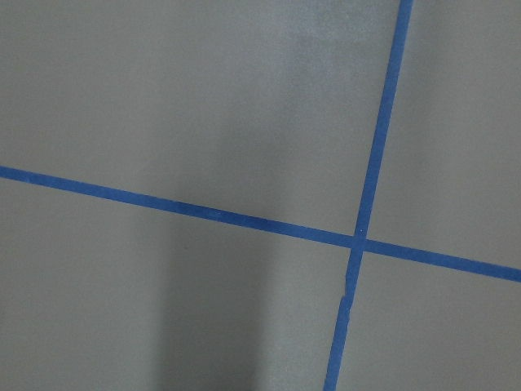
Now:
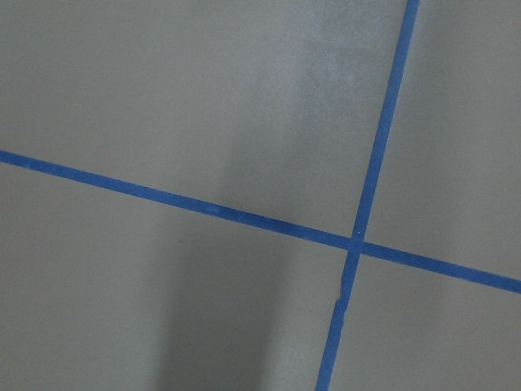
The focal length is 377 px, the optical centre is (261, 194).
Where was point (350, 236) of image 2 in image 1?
[352, 234]
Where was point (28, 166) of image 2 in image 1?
[27, 180]
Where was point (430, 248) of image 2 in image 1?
[432, 242]
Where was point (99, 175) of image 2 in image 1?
[99, 185]
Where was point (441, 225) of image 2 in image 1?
[442, 219]
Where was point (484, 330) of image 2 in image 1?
[487, 319]
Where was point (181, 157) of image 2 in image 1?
[180, 163]
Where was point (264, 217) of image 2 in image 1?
[266, 220]
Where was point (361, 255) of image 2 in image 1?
[364, 253]
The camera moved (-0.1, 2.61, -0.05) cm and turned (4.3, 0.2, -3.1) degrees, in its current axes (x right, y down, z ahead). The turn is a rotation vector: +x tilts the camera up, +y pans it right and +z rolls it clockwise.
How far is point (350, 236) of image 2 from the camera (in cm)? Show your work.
Same point in image 1: (352, 234)
Lens distortion: small
Corrected for the turn = (352, 234) rotated by (-4.3, -0.2, 3.1) degrees = (349, 268)
Shift in y = 268 − 236 = 32 px
Pixels from centre = 268 − 194 = 74 px
Depth = (focal length × move down − pixels from centre × move ahead) / shift = (377 × 2.61 − 74 × (-0.05)) / 32 = (983.97 − (-3.7)) / 32 = 987.67 / 32 = 30.9 cm
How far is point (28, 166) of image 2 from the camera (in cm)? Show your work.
Same point in image 1: (27, 180)
Lens distortion: small
Corrected for the turn = (27, 180) rotated by (-4.3, -0.2, 3.1) degrees = (26, 196)
Shift in y = 196 − 166 = 30 px
Pixels from centre = 196 − 194 = 2 px
Depth = (focal length × move down − pixels from centre × move ahead) / shift = (377 × 2.61 − 2 × (-0.05)) / 30 = (983.97 − (-0.1)) / 30 = 984.07 / 30 = 32.8 cm
